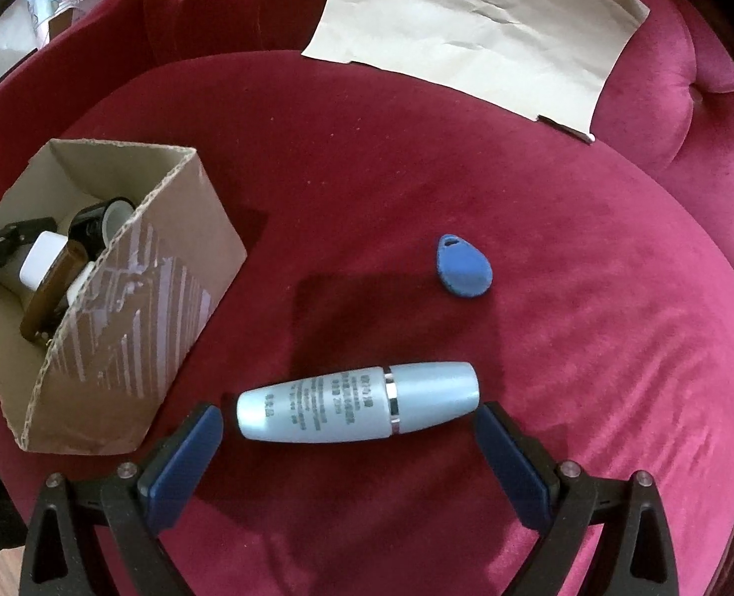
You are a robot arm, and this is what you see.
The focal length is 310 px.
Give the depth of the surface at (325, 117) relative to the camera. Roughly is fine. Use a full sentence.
The surface at (325, 117) has a depth from the camera of 0.19 meters.

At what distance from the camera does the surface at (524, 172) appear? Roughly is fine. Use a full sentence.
From where the picture was taken, the surface at (524, 172) is about 0.18 meters away.

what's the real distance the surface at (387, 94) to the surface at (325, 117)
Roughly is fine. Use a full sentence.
The vector from the surface at (387, 94) to the surface at (325, 117) has a length of 0.06 meters.

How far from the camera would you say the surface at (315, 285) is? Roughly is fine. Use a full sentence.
In camera coordinates, the surface at (315, 285) has a depth of 0.14 meters.

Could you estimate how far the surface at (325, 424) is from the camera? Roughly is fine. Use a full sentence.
From where the picture was taken, the surface at (325, 424) is about 0.10 meters away.

